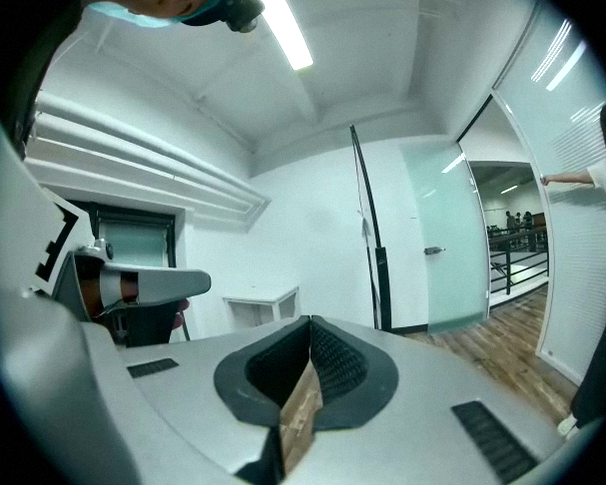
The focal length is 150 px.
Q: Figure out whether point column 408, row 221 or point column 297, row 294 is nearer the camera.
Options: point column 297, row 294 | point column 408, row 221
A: point column 408, row 221
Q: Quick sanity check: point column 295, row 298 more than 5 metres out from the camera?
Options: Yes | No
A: No
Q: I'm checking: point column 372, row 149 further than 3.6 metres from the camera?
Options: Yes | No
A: No
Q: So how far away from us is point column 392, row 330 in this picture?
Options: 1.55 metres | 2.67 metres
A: 1.55 metres
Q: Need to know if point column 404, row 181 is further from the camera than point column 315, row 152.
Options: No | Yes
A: No
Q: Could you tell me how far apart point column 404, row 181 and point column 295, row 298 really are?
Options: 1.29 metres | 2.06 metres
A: 2.06 metres
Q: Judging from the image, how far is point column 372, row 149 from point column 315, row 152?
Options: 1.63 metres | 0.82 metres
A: 0.82 metres
